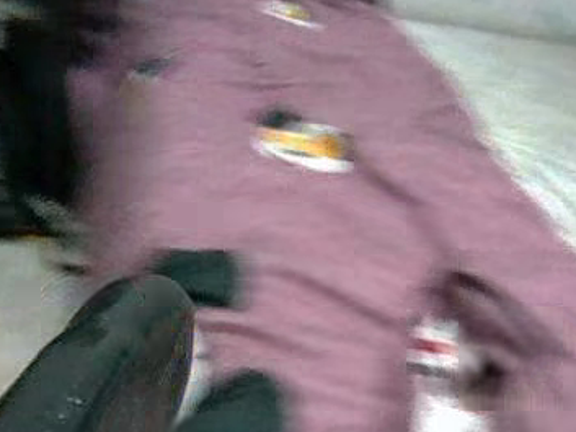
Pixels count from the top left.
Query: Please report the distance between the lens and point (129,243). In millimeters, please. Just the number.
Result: 603
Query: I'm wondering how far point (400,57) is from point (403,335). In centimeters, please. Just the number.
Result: 69.7
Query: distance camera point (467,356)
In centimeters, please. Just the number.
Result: 39.6
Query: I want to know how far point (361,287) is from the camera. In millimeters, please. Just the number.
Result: 519
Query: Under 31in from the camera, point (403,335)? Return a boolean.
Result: true
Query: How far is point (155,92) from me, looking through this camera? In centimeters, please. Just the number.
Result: 85.7
